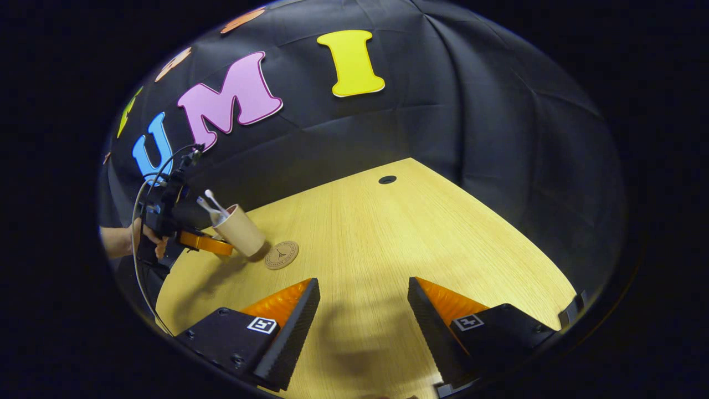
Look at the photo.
how far apart the spot at [261, 324] and the spot at [353, 310]
Answer in cm. Reply in plain English.
Answer:
Roughly 16.5 cm in a straight line.
How far off is the spot at [353, 310] from whoever took this picture (cm)? Reply in plain English.
Answer:
Somewhere near 19.5 cm.
How much extra depth does the spot at [385, 251] have over the spot at [482, 277] (cm)? Reply in plain English.
Answer:
The spot at [385, 251] sits 10.4 cm further back.
What's the z-distance of the spot at [261, 324] from the camera (cm)? Reply in plain English.
Answer:
The spot at [261, 324] sits about 6.2 cm away.
What's nearer the camera in this picture, the spot at [231, 298] or the spot at [335, 164]? Reply in plain English.
Answer:
Looks like the spot at [231, 298].
How far back from the lens is the spot at [370, 179] (cm)? Reply in plain English.
Answer:
54.6 cm.
